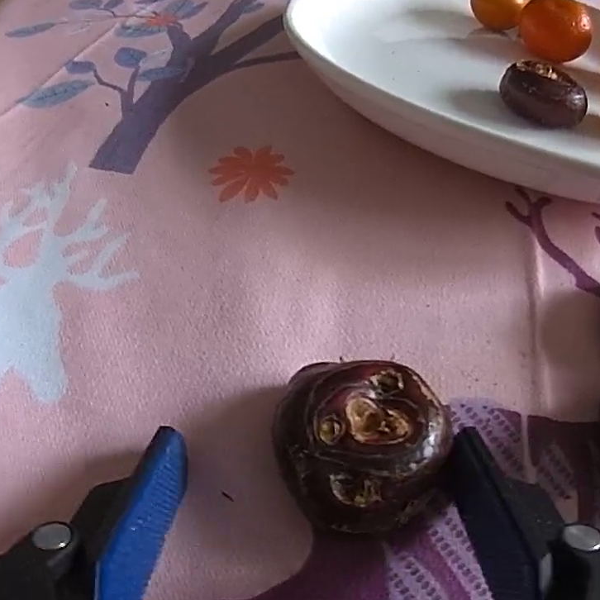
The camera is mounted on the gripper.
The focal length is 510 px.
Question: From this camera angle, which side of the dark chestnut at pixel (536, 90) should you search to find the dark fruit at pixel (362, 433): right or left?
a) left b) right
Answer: a

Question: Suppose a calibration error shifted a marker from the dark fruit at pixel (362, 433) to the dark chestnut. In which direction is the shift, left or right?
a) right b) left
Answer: a

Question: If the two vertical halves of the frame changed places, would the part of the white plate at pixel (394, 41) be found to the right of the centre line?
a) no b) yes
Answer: a

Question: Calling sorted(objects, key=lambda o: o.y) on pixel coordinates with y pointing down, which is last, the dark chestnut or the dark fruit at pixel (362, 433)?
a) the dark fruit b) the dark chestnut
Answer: a

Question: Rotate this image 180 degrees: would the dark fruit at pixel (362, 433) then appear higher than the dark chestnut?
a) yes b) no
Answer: a

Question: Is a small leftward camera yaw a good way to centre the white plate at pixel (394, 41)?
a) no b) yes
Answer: a

